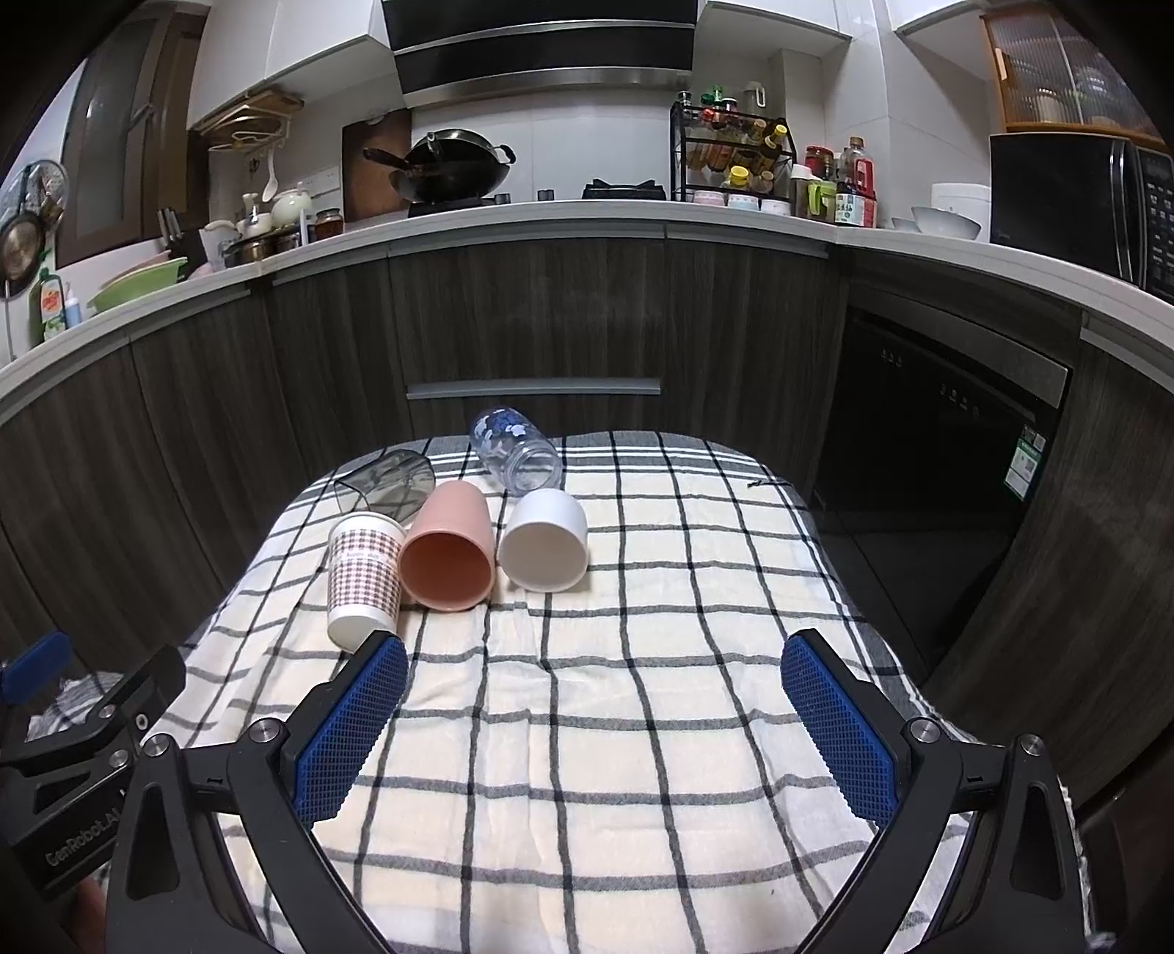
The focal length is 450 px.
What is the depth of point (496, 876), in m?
0.169
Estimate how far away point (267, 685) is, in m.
0.252
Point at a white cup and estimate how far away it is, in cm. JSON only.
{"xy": [544, 555], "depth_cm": 34.1}
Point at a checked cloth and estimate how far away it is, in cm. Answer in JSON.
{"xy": [596, 766], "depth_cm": 23.0}
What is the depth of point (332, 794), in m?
0.063
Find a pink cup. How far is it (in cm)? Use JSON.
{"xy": [446, 561], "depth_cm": 35.1}
